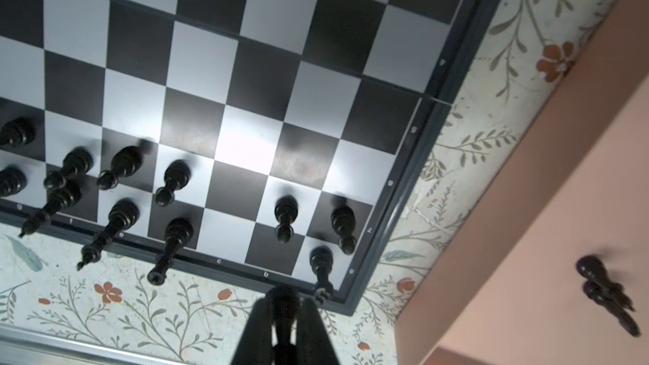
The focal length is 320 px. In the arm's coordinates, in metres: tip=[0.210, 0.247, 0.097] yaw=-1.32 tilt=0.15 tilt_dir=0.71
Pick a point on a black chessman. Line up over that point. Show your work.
Black chessman: pixel (284, 306)
Going straight down, the gripper lands at: (291, 200)
Gap right in the image ≈ 0.000 m
Gap up in the image ≈ 0.003 m
Image right, in the arm's axes = (cos(yaw), sin(yaw)) = (cos(-1.32), sin(-1.32)) = (0.248, -0.969)
Image up, in the arm's axes = (-sin(yaw), cos(yaw)) = (0.969, 0.248)
Move = gap right * image right + gap up * image up = 0.000 * (0.248, -0.969) + 0.003 * (0.969, 0.248) = (0.003, 0.001) m
Target = tip + move = (0.210, 0.247) + (0.003, 0.001) = (0.213, 0.248) m
Length of the move = sqrt(0.003^2 + 0.001^2) = 0.003 m
Lined up before moving (within 0.02 m)? 0.003 < 0.02, so yes
